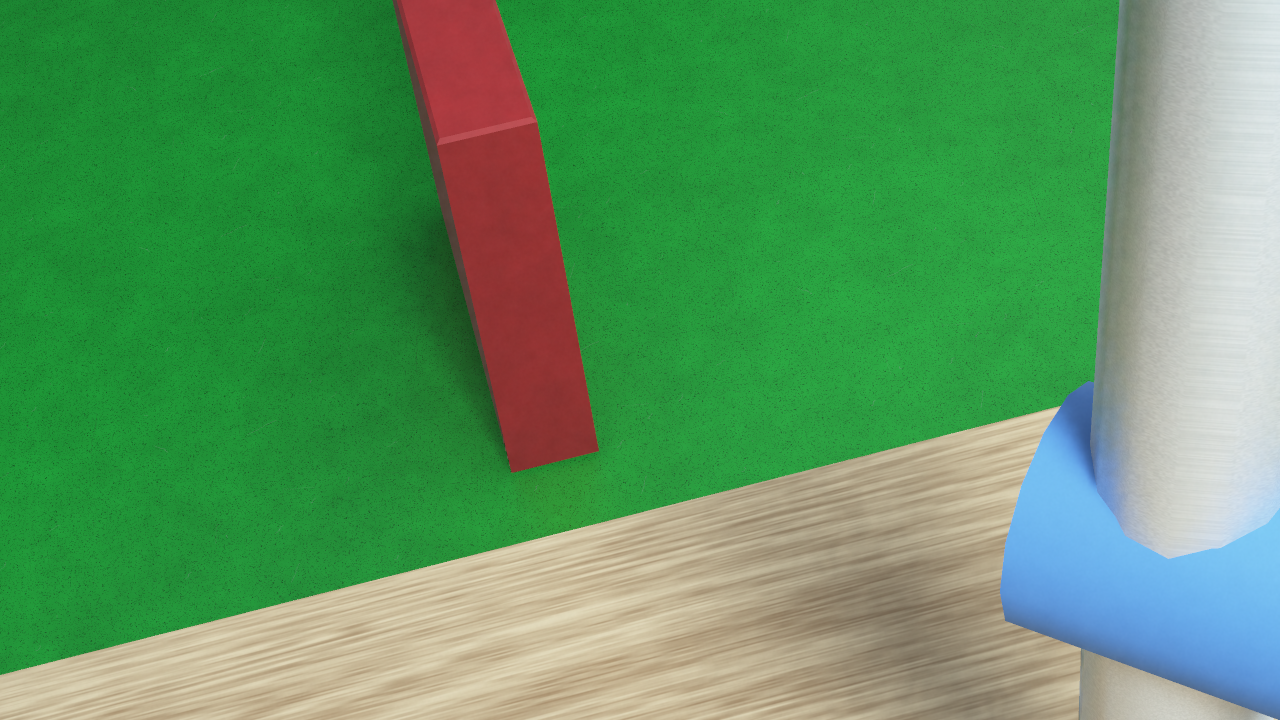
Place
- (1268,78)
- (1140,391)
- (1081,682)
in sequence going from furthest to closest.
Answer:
1. (1081,682)
2. (1140,391)
3. (1268,78)

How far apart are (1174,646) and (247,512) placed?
172.5 cm

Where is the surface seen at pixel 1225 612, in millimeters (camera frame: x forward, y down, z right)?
(441, 53, 123)

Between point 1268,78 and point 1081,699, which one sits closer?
point 1268,78

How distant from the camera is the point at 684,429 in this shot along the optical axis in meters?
2.110

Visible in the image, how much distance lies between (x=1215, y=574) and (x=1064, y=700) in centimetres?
24.4

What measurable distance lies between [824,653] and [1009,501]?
3.69 inches

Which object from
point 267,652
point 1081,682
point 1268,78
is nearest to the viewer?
point 1268,78

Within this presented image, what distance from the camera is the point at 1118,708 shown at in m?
0.488

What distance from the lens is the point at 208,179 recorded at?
2.529m

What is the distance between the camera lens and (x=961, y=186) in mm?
2345

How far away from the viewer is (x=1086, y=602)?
459mm

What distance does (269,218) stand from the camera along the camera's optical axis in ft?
8.058

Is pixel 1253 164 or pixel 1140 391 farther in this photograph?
pixel 1140 391

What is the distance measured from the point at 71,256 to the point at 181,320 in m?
0.205

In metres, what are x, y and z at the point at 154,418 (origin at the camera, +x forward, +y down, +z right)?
(2.219, 0.062, -0.515)

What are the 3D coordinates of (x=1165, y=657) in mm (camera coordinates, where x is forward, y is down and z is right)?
(456, 65, 114)

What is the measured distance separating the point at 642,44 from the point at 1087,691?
7.173ft

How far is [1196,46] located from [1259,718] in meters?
0.188

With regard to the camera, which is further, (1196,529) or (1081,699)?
(1081,699)

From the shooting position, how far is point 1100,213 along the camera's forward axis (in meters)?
2.282

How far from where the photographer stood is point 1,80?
2750mm

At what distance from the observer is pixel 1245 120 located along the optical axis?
0.376m
